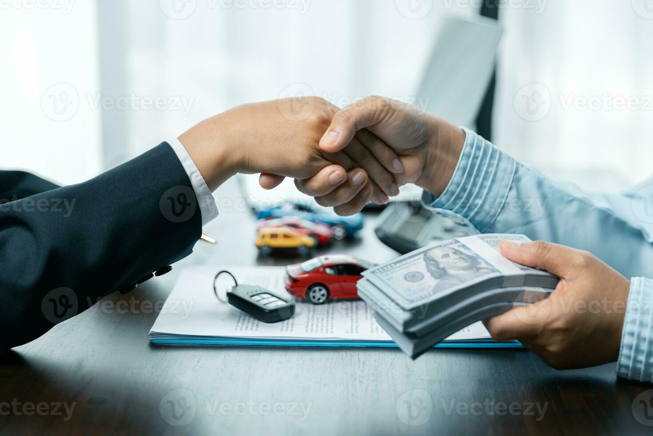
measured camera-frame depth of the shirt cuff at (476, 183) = 880mm.
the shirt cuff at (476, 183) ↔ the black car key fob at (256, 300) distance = 283mm.
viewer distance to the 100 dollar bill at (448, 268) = 655mm.
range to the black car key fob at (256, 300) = 732mm.
